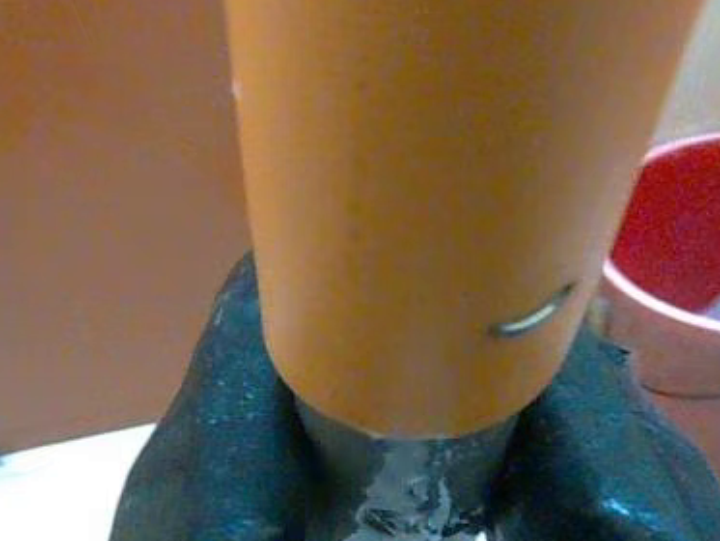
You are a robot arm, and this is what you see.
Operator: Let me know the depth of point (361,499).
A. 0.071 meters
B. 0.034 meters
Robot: A
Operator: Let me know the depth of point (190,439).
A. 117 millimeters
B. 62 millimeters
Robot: B
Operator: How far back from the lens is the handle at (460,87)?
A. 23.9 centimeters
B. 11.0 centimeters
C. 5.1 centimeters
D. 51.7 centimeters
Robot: C
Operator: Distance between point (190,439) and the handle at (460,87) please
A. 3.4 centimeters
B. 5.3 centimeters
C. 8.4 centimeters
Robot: A
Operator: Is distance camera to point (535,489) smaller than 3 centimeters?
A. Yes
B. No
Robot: B
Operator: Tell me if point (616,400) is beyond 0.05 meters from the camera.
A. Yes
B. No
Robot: A
